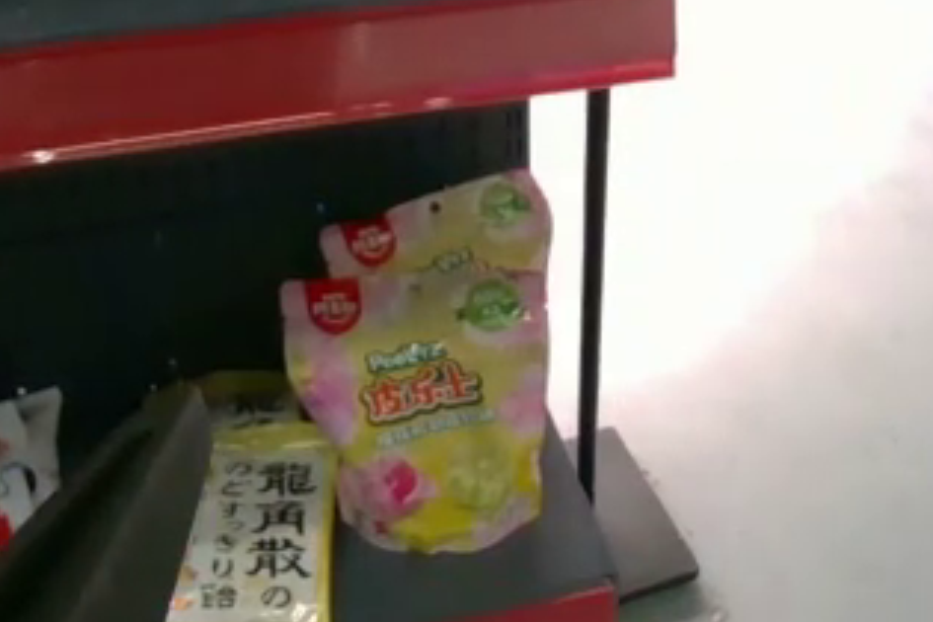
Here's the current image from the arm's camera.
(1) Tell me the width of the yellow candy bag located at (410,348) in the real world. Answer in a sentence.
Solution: The estimated width of the yellow candy bag located at (410,348) is 157 mm.
